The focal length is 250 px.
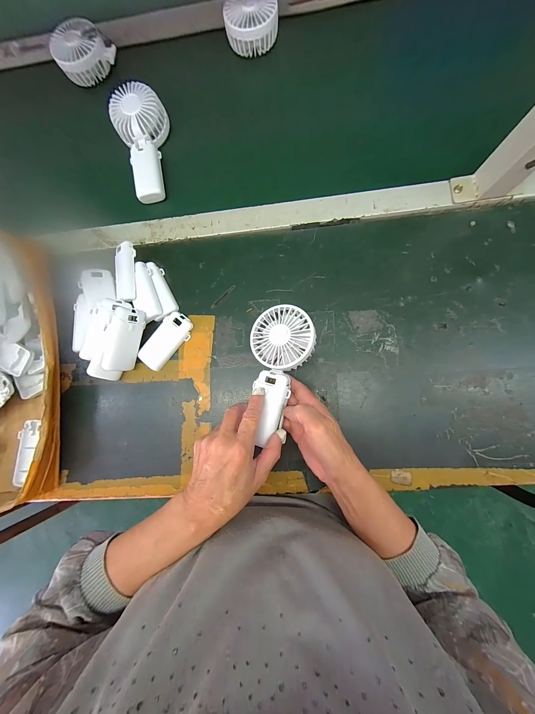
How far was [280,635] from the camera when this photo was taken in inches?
7.31

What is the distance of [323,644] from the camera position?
18.3 centimetres

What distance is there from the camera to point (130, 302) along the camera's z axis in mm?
389

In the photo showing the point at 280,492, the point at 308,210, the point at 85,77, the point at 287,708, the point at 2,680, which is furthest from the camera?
the point at 85,77

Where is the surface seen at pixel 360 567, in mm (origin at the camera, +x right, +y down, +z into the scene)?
(89, 202, 236)

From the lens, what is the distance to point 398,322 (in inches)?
14.29

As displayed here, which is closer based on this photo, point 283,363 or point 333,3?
point 283,363

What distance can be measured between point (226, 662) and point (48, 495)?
1.149 feet

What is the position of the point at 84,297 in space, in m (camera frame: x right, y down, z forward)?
(-0.284, -0.093, 0.380)

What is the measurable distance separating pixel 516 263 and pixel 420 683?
472 mm

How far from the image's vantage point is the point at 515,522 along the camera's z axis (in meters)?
0.91

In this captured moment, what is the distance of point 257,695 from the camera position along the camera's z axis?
0.16m

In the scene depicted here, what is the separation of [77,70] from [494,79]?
71.7 centimetres

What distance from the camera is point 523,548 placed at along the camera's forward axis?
90.7 cm

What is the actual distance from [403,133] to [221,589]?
0.78 m

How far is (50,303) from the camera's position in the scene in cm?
37.2

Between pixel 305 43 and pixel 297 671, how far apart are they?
2.852ft

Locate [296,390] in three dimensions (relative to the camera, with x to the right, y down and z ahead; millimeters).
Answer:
(38, 44, 325)

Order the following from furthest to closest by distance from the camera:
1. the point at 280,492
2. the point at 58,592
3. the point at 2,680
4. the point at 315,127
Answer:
the point at 315,127
the point at 280,492
the point at 58,592
the point at 2,680

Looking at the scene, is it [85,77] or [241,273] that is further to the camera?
[85,77]

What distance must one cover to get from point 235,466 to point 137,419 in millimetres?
219

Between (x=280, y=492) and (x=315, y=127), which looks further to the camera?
(x=315, y=127)

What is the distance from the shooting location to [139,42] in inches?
17.14
